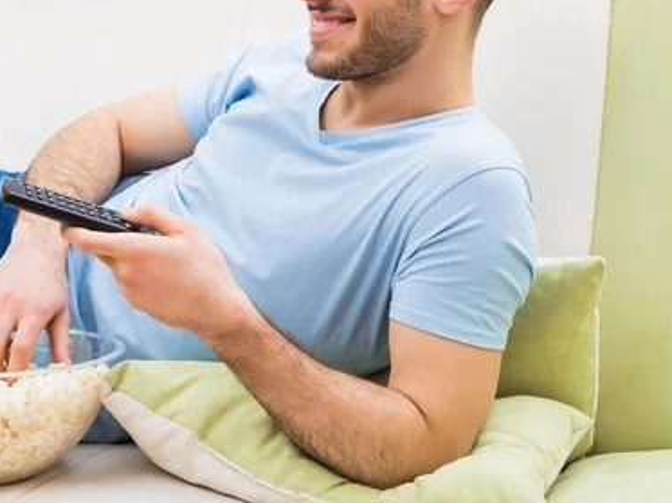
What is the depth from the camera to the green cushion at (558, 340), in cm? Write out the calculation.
Opposite edges: (598, 256), (579, 411)
Physical size across the line of sight ≈ 15.0 cm
Size in pixels = √((598 − 579)² + (411 − 256)²) = 156 px
Focal length ≈ 2720 px
Distance = focal length × physical size / size in pixels = 2720 × 15.0 / 156 = 261.5 cm
